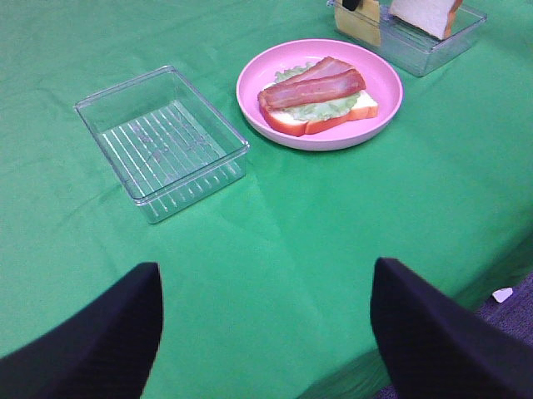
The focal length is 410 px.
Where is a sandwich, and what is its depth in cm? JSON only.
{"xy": [310, 99], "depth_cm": 51.1}
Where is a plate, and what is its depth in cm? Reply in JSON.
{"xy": [384, 83], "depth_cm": 54.6}
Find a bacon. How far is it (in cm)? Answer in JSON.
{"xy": [341, 85], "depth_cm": 52.1}
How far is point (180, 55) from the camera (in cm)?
64.2
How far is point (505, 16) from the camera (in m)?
0.676
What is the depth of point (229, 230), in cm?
42.5
